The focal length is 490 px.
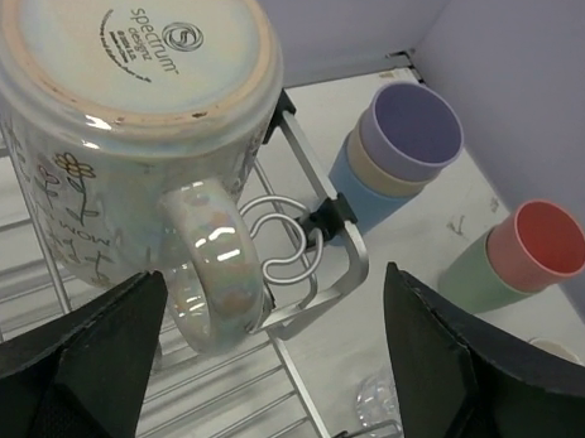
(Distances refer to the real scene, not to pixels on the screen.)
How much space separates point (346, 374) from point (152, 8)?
0.42m

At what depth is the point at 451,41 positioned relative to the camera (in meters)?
0.74

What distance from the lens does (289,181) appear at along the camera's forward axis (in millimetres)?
582

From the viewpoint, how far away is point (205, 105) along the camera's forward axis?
0.459 feet

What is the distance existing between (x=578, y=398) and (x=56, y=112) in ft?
0.42

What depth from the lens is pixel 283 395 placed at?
0.46m

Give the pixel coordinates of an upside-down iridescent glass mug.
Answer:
[125,110]

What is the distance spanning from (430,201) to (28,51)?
1.852 feet

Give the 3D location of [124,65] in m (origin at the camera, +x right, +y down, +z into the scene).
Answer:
(-0.047, -0.043, 0.139)

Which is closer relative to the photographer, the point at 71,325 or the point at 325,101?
the point at 71,325

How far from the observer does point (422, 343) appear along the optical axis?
10.3cm

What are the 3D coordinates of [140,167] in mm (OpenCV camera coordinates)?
(-42, -14, 136)

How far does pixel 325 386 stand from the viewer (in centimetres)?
47.8

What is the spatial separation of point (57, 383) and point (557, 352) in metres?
0.47

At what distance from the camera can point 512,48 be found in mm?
659

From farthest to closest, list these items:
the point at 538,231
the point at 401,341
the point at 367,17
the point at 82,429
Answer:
1. the point at 367,17
2. the point at 538,231
3. the point at 401,341
4. the point at 82,429

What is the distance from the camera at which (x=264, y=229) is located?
54.2cm

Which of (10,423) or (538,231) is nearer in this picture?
(10,423)
